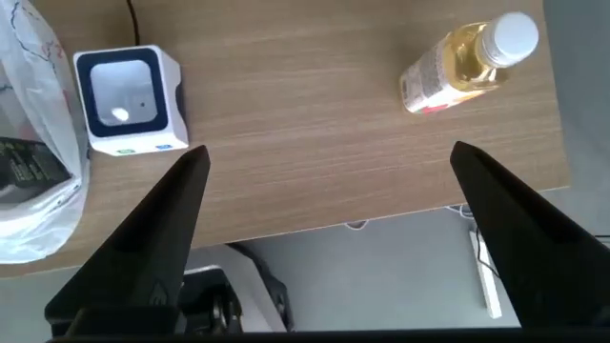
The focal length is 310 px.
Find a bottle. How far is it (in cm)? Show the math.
Pixel: (468, 62)
Endpoints: (455, 30), (482, 94)
Size in pixels = √((482 − 455)² + (94 − 30)²) = 69 px
Real size ≈ 6.5 cm
Distance = focal length × real size / size in pixels = 310 × 6.5 / 69 = 29.2 cm
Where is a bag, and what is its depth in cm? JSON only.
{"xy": [28, 95], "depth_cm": 31.9}
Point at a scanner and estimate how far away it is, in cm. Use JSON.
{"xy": [125, 95], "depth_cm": 33.7}
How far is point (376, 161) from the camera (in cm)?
41.9
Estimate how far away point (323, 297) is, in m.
1.152
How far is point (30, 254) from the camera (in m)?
0.341
